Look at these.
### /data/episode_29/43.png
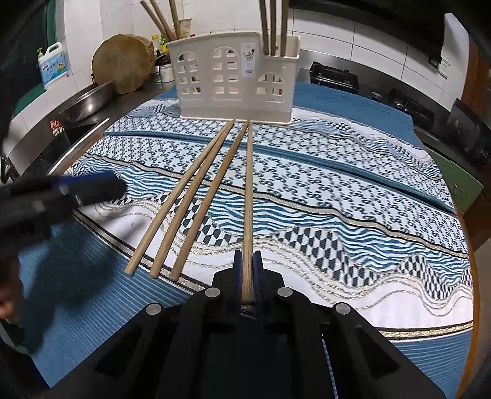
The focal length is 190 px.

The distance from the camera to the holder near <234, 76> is 21.6cm.
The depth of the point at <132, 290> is 12.3cm.
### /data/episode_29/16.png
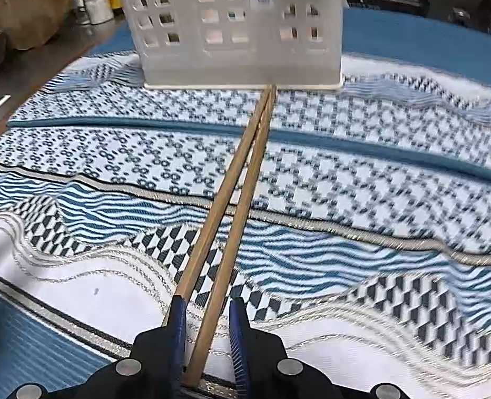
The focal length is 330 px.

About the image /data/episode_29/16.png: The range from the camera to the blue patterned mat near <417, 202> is 18.2cm.
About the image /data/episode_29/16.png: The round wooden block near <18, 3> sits 53.4cm from the camera.
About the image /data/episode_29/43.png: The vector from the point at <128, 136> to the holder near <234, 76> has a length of 21.8cm.
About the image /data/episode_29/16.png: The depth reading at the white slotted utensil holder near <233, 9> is 22.8cm.
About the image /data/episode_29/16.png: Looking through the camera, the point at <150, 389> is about 6.9cm away.
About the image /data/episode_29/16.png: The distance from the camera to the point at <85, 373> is 12.9cm.
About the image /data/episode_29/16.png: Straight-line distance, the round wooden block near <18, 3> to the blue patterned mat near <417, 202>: 87.5cm.
